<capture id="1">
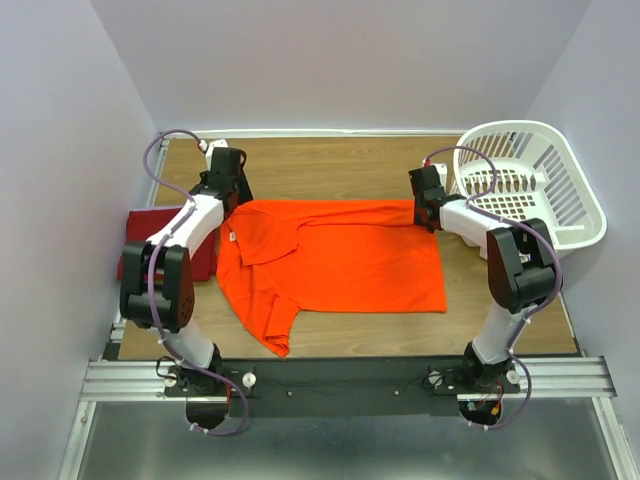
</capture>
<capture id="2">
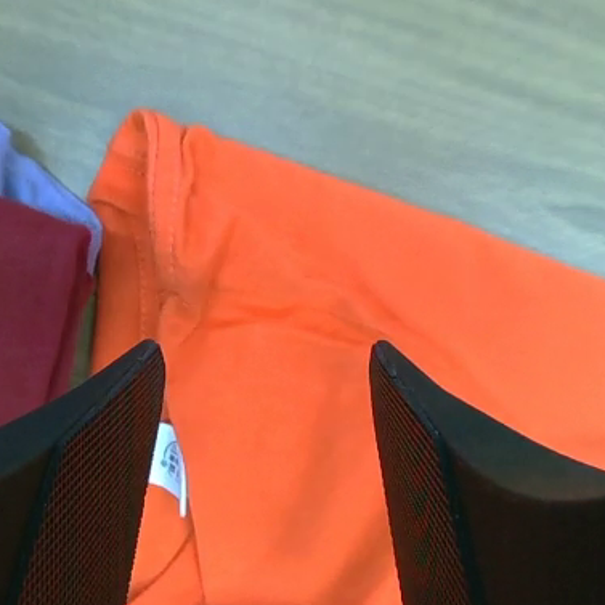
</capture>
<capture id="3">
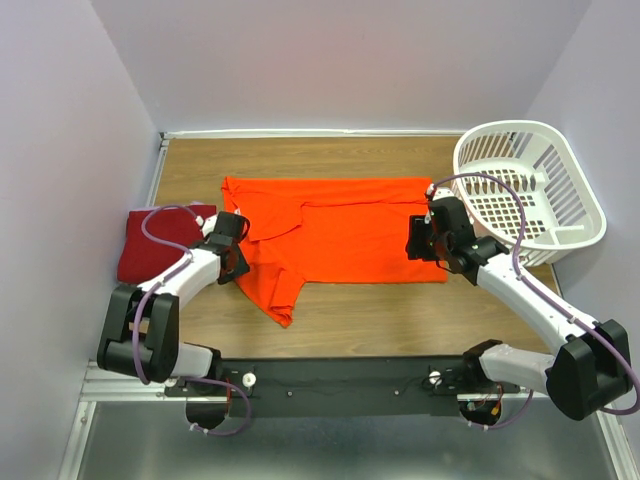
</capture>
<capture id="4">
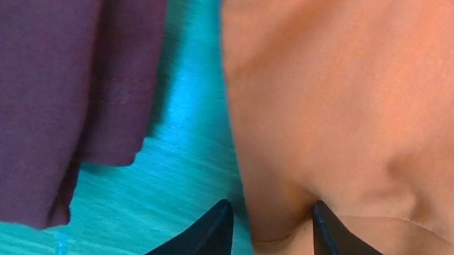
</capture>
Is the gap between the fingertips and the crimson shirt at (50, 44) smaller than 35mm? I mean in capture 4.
no
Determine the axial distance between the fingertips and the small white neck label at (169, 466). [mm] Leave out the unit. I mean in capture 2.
16
